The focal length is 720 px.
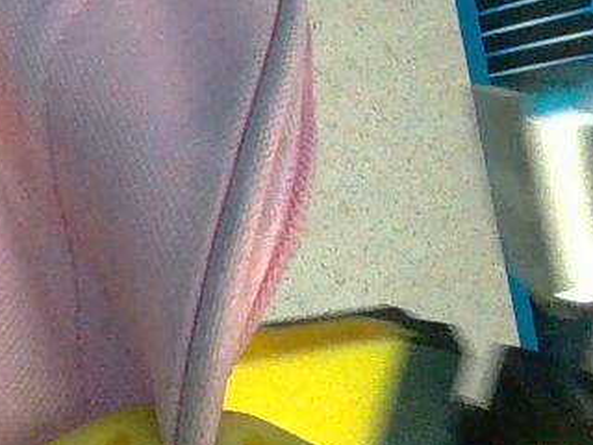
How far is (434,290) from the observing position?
0.55 m

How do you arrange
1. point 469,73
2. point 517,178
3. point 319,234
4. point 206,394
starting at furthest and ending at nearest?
point 469,73 > point 319,234 > point 517,178 > point 206,394

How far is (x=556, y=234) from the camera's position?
0.12 m

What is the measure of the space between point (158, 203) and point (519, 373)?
0.10 meters

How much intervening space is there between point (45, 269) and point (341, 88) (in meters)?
0.39

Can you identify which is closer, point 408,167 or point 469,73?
point 408,167

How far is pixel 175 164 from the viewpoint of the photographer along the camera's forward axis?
8.8cm

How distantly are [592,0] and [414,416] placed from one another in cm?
53.4

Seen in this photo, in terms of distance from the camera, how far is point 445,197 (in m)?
0.57

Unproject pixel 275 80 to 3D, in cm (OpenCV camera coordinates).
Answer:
(-0.3, -1.8, 9.2)

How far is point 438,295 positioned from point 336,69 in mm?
191

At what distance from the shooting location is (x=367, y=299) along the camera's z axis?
48.2 cm

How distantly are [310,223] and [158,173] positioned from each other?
352 millimetres

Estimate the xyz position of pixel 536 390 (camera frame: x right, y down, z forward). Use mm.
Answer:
(47, 33, 155)

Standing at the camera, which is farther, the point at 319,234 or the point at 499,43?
the point at 499,43

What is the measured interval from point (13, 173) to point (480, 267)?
0.55 meters

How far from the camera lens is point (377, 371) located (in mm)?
161

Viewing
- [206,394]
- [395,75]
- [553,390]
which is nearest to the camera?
[206,394]

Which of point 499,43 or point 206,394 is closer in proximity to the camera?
point 206,394

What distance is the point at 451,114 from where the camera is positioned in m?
0.59

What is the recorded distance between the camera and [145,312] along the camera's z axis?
0.279ft

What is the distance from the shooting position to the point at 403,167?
528mm

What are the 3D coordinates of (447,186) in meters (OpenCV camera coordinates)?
(0.113, -0.028, 0.578)
